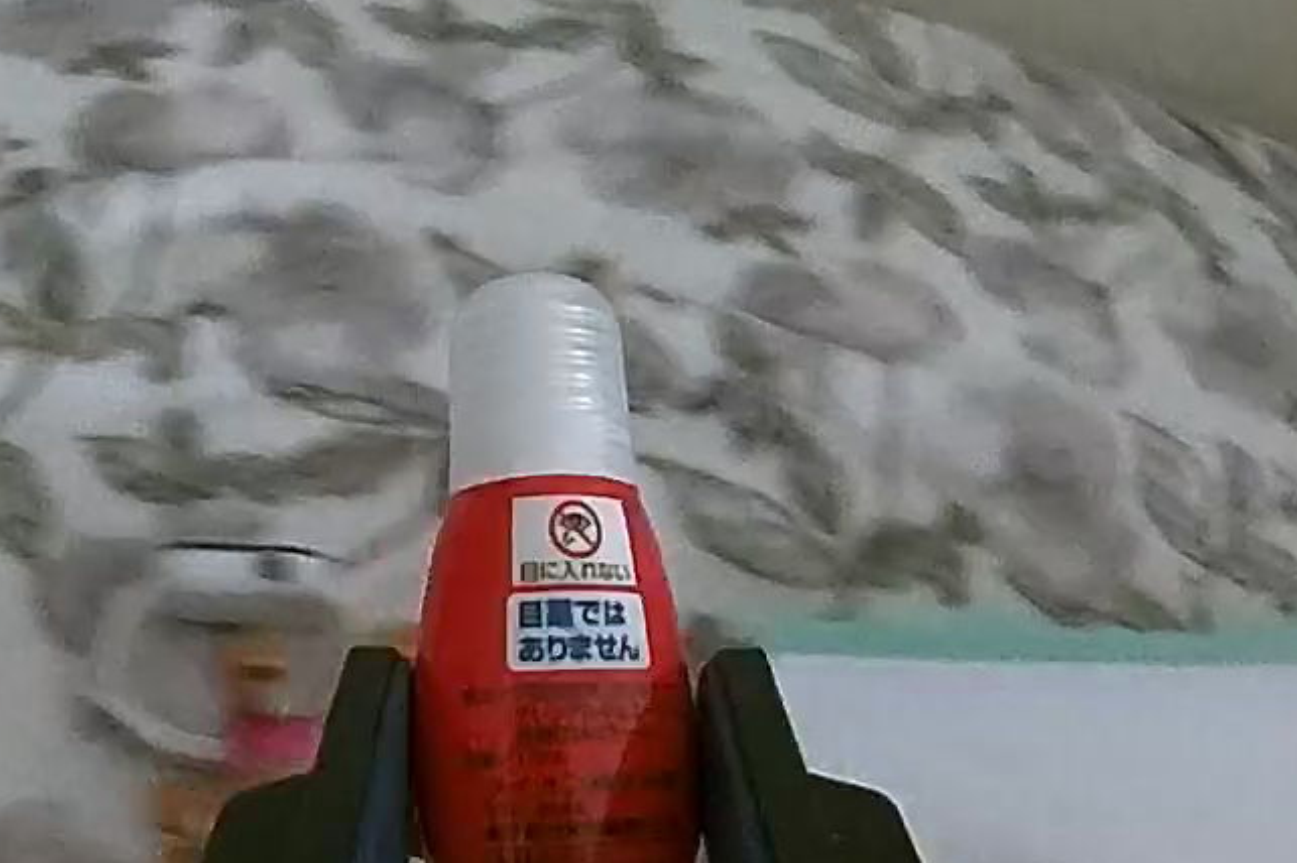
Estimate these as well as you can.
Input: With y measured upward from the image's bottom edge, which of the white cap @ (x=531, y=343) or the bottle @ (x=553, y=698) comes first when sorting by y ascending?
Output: the bottle
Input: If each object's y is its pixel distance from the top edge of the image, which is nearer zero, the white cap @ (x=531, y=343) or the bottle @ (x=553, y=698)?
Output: the white cap
